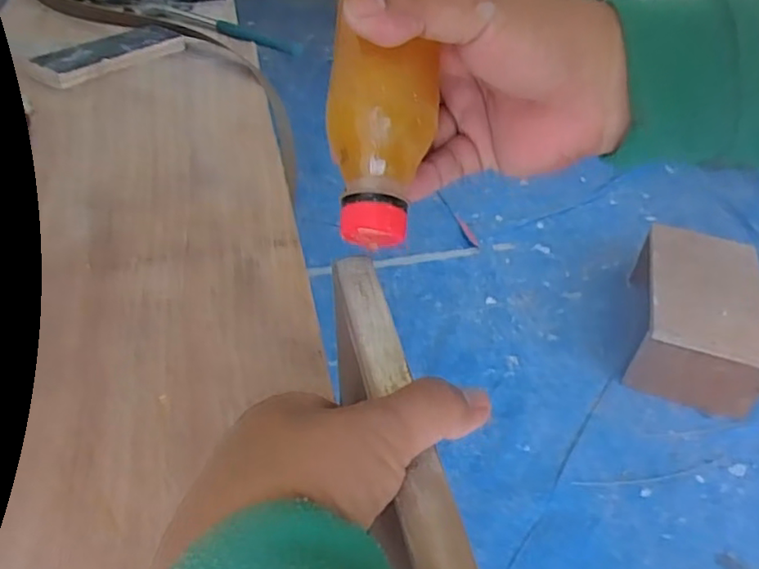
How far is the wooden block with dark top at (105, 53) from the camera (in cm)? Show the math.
Edge pixels: (33, 77), (182, 35)
Real span: about 18.2 cm
Span in pixels = sqrt((182 - 33)^2 + (77 - 35)^2) = 155 px
Focal length: about 620 px
Distance = focal length * real span / span in pixels = 620 * 18.2 / 155 = 72.8 cm
